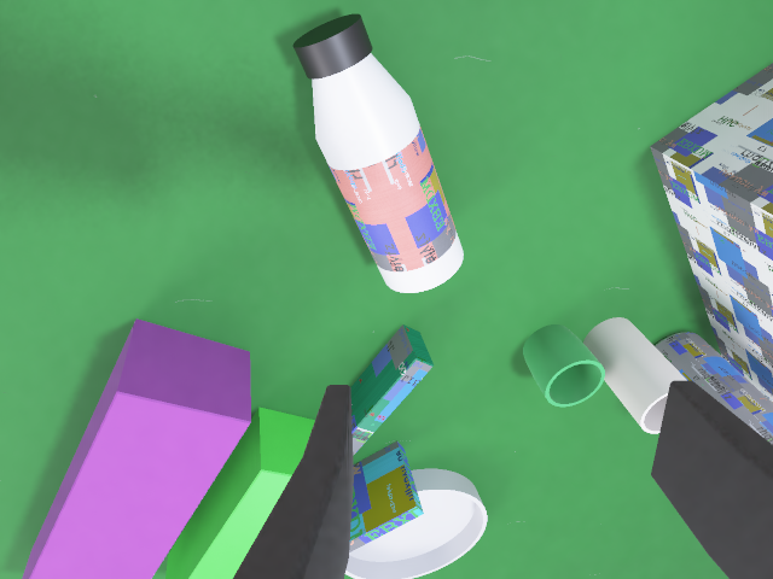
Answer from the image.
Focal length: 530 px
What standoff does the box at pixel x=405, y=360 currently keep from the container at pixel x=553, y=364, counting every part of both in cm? 8
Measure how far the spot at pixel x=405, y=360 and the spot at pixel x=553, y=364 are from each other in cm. 10
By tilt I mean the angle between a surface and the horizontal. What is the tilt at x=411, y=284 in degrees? 28
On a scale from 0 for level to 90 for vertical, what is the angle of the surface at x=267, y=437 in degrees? 90
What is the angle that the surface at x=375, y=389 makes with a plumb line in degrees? 0
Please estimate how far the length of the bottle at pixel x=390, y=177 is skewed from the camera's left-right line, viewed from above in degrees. 69
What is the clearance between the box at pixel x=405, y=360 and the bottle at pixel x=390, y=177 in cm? 5
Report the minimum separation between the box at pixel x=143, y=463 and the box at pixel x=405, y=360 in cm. 7
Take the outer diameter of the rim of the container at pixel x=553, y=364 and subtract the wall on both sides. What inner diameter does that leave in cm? 4
